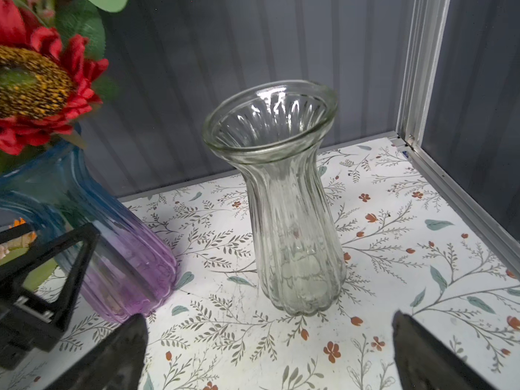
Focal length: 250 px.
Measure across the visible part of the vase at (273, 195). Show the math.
True size ≈ 21.5 cm
Endpoints: (268, 83), (279, 308)
Size in pixels = √((279 − 268)² + (308 − 83)²) = 225 px
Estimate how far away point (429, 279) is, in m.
0.281
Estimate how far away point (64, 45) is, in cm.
17.1
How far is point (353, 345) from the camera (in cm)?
25.1
